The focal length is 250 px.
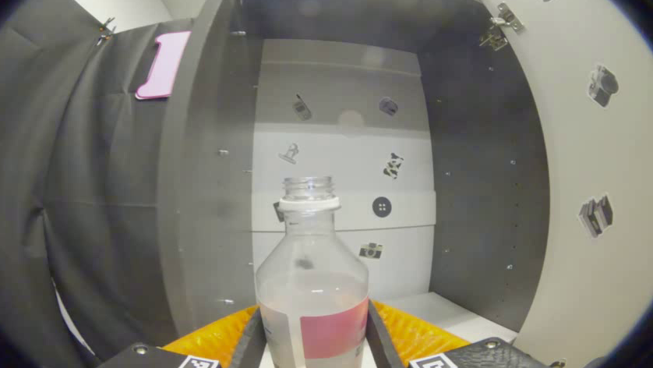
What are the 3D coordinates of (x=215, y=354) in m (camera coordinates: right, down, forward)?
(-0.047, 0.085, 0.077)

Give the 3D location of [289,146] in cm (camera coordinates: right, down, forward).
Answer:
(-7.1, -8.1, 46.9)

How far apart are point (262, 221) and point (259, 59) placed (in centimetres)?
38.2

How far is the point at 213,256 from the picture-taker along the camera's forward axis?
188mm

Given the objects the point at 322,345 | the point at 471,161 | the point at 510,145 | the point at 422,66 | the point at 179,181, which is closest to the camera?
the point at 322,345

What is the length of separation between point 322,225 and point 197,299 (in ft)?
0.356

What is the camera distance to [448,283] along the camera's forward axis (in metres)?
0.417

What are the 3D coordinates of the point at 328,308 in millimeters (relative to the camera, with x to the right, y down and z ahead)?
(1, 63, 98)

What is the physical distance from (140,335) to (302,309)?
0.904 meters

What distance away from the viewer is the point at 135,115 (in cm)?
59.0

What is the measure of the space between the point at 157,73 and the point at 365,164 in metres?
0.759

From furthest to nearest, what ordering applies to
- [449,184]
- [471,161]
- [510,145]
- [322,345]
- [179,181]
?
[449,184] > [471,161] > [510,145] > [179,181] > [322,345]

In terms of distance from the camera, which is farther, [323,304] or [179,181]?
[179,181]

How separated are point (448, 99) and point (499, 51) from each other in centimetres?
17.7

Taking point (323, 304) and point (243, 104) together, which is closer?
point (323, 304)

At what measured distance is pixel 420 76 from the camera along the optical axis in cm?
53.1

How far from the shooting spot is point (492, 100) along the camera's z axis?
305mm

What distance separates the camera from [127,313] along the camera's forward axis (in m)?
0.505

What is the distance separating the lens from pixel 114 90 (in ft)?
1.883

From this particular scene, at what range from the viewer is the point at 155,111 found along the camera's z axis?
609 millimetres

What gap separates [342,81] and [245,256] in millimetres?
439

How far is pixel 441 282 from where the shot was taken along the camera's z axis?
0.441 metres
